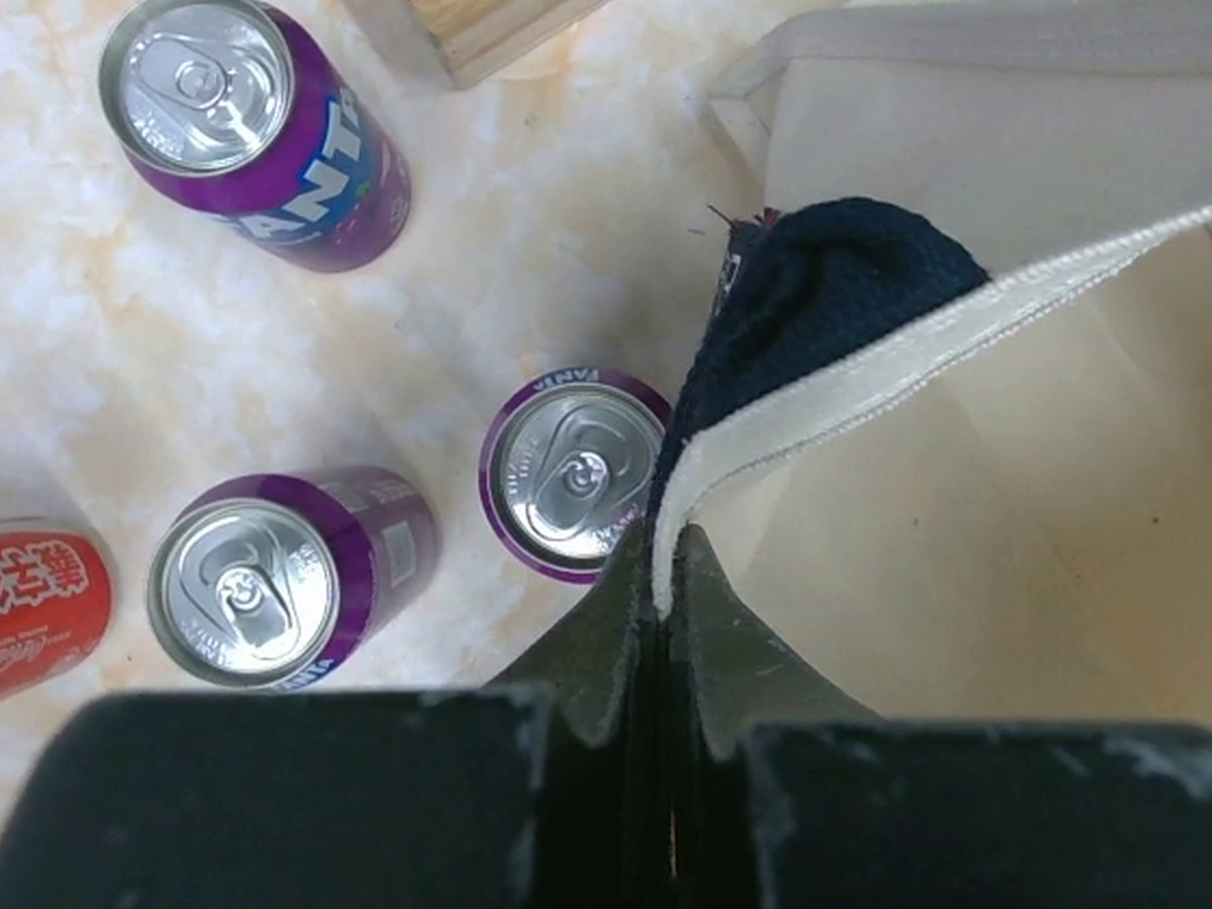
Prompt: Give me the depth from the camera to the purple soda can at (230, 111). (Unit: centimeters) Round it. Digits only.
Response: 23

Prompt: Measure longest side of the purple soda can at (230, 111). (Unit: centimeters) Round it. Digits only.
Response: 11

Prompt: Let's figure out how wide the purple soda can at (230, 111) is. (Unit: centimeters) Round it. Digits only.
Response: 6

